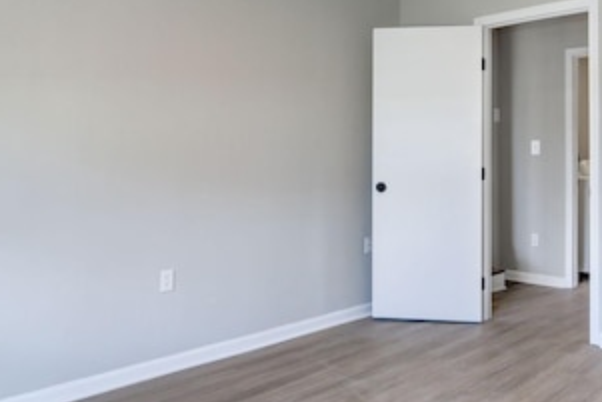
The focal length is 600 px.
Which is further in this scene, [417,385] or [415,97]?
[415,97]

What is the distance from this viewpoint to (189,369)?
11.1ft

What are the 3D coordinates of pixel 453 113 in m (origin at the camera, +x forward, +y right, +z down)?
(3.94, 1.04, -0.60)

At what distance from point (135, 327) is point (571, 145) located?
142 inches

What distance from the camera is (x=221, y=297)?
350 cm

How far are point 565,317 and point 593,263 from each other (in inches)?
31.0

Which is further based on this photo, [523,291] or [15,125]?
[523,291]

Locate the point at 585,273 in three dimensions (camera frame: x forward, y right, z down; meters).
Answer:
(5.12, 2.55, 0.65)

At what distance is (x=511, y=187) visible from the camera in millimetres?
5130

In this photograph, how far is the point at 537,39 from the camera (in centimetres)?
486

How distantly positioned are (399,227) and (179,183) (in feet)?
5.11

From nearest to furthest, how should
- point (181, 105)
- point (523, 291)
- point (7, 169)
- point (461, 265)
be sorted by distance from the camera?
point (7, 169)
point (181, 105)
point (461, 265)
point (523, 291)

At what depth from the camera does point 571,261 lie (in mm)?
4787

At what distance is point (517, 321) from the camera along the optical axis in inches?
156

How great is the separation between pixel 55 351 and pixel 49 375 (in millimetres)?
104

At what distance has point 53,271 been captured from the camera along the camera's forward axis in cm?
292

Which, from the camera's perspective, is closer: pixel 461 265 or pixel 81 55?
pixel 81 55

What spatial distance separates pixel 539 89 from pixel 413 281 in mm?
2114

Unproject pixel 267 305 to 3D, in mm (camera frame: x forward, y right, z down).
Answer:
(3716, -177, 612)

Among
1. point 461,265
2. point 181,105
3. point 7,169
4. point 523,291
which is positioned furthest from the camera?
point 523,291

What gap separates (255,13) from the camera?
11.6ft

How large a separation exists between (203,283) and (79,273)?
66 cm

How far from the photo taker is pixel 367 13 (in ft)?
13.8
